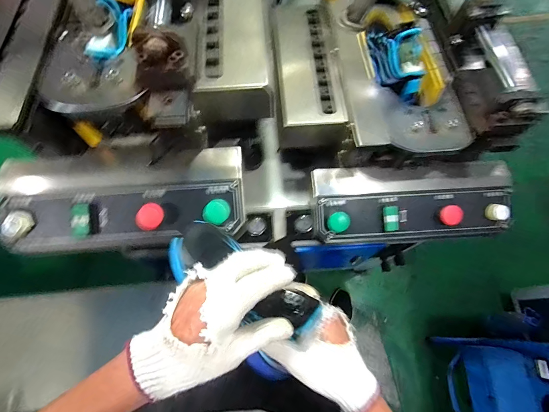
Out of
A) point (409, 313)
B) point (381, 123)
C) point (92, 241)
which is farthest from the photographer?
point (409, 313)

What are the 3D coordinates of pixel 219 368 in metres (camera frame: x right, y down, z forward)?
(-0.052, 0.153, 0.258)

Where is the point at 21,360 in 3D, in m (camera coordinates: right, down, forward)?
(-0.614, 0.375, 0.663)

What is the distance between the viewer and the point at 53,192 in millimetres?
478

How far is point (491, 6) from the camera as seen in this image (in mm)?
517

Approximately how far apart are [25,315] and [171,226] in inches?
21.72

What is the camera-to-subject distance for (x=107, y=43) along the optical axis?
446mm

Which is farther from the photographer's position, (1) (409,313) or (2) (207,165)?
(1) (409,313)

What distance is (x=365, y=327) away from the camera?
1244 mm

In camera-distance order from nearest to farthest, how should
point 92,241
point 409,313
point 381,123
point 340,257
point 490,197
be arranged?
point 92,241 → point 381,123 → point 490,197 → point 340,257 → point 409,313

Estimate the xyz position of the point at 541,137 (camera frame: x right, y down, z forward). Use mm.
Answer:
(1694, -433, 1760)

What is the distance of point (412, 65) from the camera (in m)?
0.56

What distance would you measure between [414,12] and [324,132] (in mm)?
405

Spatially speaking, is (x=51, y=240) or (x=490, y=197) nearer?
(x=51, y=240)

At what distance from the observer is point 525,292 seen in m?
1.23

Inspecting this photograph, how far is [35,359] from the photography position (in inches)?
26.65

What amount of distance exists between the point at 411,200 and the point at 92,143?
62.2 cm

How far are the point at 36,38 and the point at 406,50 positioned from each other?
0.68 metres

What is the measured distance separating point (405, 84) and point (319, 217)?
32.5 centimetres

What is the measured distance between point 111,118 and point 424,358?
1410 millimetres

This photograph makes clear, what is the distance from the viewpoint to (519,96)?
1.492 feet

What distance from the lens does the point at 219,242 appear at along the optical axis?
36.6cm

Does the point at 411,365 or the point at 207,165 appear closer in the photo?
the point at 207,165
